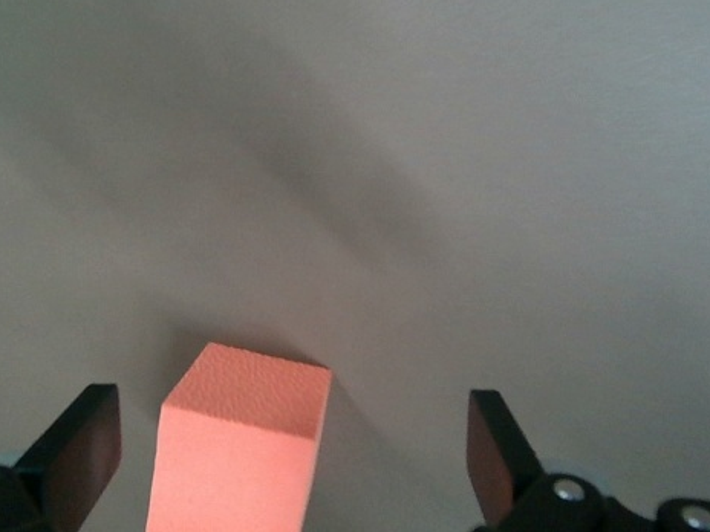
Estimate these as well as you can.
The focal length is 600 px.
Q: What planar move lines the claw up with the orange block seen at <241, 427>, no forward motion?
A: Left by 0.9 in and down by 1.0 in
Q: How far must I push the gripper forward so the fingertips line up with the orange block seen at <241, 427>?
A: 1.8 in
